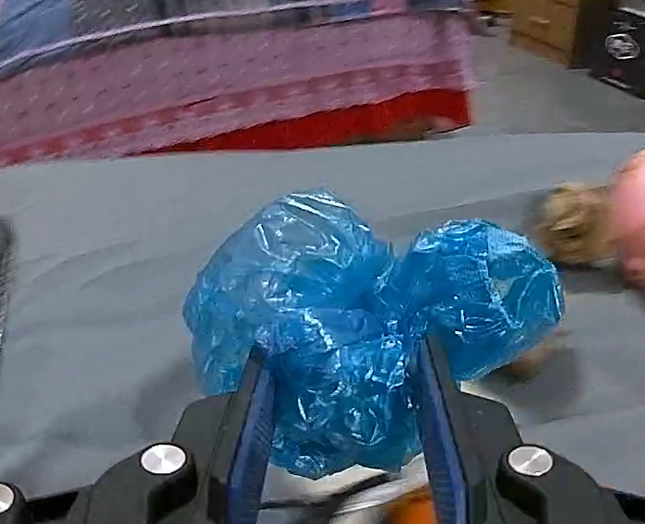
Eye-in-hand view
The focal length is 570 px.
Input: In terms of depth, which comes first from the camera: the point at (204, 144) or the point at (234, 172)?
Output: The point at (234, 172)
Input: Tell me if the point at (513, 49) is nearer to the camera than 170 inches. Yes or no?
Output: Yes
Input: What distance separates the point at (233, 194) from the camera? Roughly is fine. Don't use digits.
Output: Fifteen inches
Input: What's the distance from my viewpoint to the point at (105, 47)? Roughly is fine. Don't use digits.
Output: Thirty-six inches
